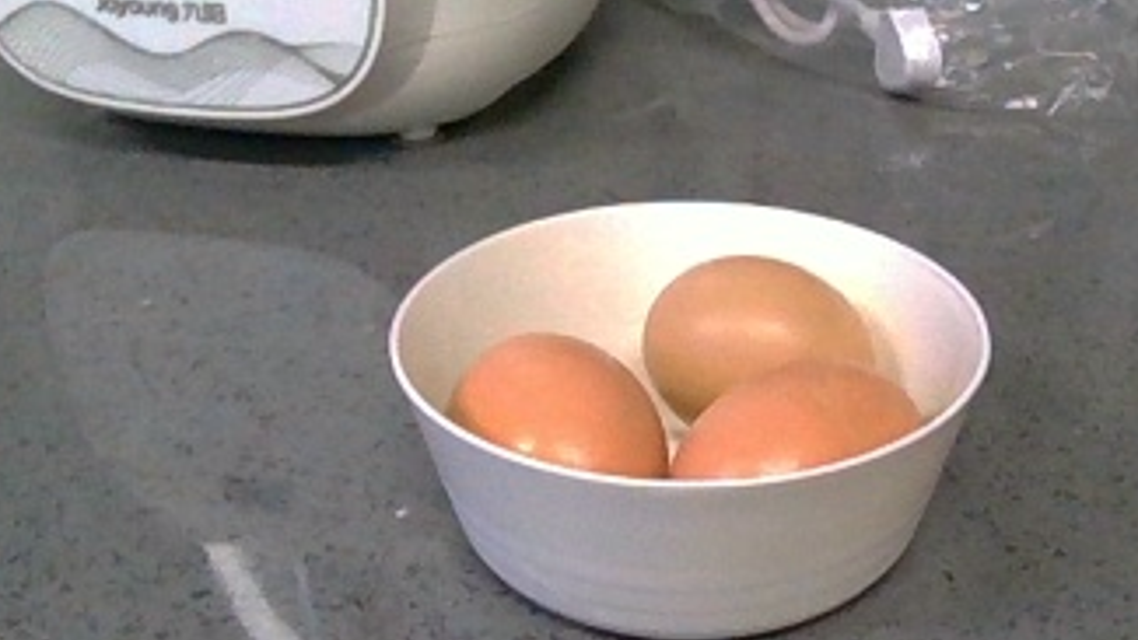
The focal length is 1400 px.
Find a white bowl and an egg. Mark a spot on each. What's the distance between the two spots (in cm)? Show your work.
White bowl: at (649, 561), depth ≈ 24.6 cm
Egg: at (547, 396), depth ≈ 26.7 cm
Difference across the image ≈ 3.6 cm
Depth difference = 26.7 - 24.6 = 2.1 cm
Straight-line distance = √(difference across the image² + depth difference²) = √(3.6² + 2.1²) = 4.2 cm
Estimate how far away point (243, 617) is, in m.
0.273
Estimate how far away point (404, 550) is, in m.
0.292
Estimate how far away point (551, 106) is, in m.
0.537
